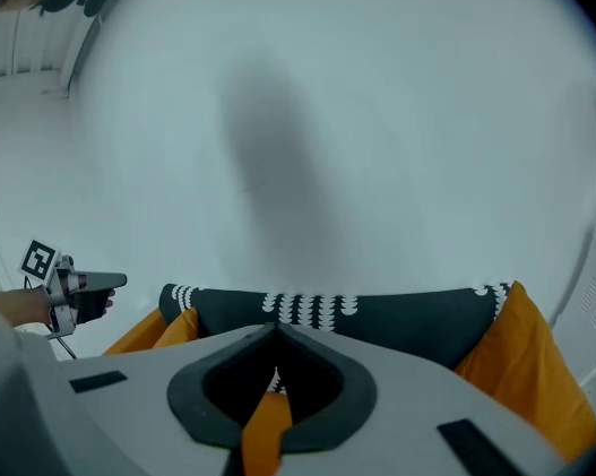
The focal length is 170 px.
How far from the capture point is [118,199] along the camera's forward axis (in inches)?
28.49

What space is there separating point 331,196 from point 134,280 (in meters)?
1.618

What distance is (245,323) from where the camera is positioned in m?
0.591

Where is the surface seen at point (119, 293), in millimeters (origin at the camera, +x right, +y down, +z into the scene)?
(-1491, 473, 946)

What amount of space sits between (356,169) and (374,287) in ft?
1.081

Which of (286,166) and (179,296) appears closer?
(286,166)

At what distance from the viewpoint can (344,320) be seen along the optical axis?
46.9cm

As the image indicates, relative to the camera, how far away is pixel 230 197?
49.5 cm

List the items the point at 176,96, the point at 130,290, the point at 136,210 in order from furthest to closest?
1. the point at 130,290
2. the point at 136,210
3. the point at 176,96

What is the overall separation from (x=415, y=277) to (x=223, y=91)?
2.450 ft

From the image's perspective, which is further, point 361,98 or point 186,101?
point 186,101

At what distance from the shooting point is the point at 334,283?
20.07 inches

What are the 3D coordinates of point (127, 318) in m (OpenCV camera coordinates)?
(-1.473, 0.714, 0.974)

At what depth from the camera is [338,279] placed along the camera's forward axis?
0.500m

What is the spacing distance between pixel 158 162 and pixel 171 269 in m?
0.555

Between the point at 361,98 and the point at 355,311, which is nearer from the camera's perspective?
the point at 361,98

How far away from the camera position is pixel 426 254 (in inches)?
15.73

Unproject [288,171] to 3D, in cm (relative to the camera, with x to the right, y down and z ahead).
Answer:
(-2.1, -17.0, 42.0)

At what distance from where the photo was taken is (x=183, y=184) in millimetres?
528

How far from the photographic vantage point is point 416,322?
40.5 cm

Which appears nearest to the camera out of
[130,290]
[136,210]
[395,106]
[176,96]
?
[395,106]

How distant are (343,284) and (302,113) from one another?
471mm

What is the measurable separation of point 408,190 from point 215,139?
53.5cm
